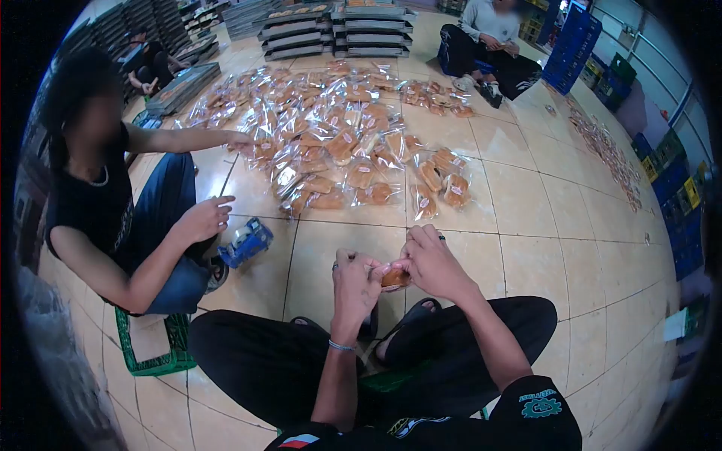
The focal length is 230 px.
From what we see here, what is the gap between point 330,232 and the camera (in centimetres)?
82.2

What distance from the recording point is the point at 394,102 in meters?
1.126

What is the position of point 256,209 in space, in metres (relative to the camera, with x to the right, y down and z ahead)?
(-0.440, -0.050, 0.837)

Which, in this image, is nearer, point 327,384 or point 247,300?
point 327,384

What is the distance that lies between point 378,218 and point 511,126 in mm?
1133

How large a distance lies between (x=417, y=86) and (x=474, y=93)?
42.0 cm

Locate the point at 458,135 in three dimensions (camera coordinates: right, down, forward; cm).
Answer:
(46.9, -45.2, 107.6)

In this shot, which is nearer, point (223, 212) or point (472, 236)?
point (223, 212)

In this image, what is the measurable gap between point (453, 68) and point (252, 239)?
1.682m

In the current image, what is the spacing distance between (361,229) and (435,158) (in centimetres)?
46.0

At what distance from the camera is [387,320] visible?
27.89 inches

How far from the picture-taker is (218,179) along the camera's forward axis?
3.039 feet

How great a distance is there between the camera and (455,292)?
345 millimetres

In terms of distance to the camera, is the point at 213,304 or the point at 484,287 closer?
the point at 213,304

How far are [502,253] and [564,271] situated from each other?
406 millimetres

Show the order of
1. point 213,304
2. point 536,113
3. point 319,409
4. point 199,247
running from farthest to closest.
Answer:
point 536,113
point 199,247
point 213,304
point 319,409

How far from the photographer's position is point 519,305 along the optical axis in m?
0.386

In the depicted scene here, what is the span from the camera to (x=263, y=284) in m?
0.719

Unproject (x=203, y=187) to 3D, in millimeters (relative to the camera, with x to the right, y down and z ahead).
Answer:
(-787, -164, 887)

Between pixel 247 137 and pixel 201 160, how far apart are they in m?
0.398

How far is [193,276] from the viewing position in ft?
1.289

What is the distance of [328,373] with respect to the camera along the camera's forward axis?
0.312 meters

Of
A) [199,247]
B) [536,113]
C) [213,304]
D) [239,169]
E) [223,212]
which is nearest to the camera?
[223,212]
